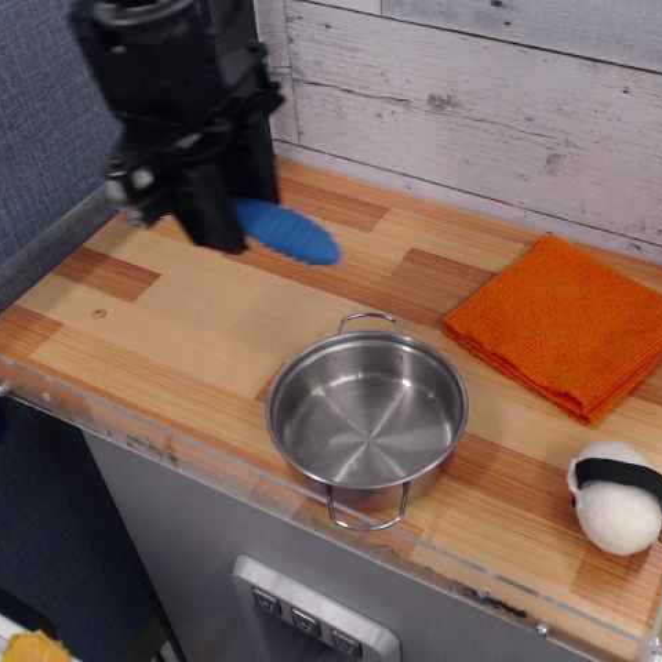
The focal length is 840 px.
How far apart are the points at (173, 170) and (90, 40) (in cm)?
5.8
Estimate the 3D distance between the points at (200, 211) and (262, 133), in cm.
4.7
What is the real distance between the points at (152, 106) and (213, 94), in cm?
2.5
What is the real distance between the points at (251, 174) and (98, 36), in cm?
8.6
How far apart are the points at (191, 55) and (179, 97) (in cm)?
1.7
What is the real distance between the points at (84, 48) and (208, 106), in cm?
5.3
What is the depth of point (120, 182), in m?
0.325
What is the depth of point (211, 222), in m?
0.358
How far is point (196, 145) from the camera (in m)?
0.359
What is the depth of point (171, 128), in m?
0.336
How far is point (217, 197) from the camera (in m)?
0.353
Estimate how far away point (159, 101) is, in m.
0.333
